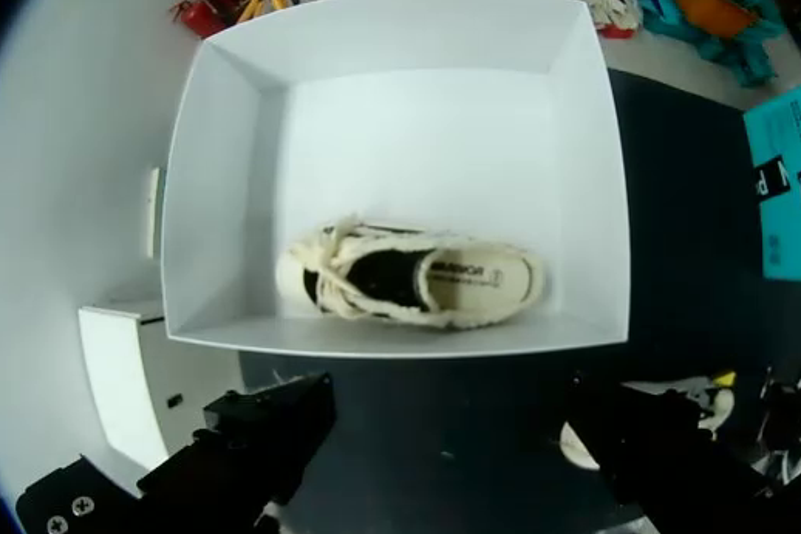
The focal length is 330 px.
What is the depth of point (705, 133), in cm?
34.4
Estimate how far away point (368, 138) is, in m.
0.341
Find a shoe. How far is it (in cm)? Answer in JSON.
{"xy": [356, 271], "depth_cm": 28.3}
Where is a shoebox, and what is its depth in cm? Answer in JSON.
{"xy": [443, 109], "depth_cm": 34.1}
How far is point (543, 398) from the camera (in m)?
0.345
